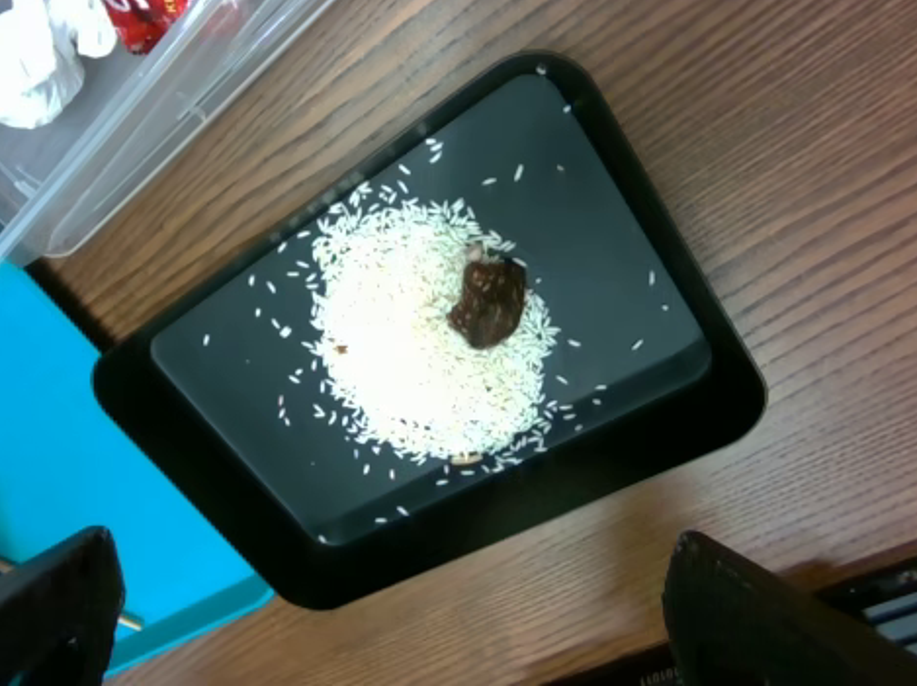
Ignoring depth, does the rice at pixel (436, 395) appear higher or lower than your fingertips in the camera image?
higher
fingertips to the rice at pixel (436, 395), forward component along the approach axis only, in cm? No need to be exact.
21 cm
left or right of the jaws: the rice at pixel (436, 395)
right
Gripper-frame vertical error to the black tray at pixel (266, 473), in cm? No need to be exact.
down 16 cm
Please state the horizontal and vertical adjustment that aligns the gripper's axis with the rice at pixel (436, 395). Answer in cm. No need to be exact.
right 2 cm, then down 10 cm
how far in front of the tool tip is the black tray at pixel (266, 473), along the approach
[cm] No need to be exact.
23 cm
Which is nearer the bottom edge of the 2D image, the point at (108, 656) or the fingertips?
the point at (108, 656)
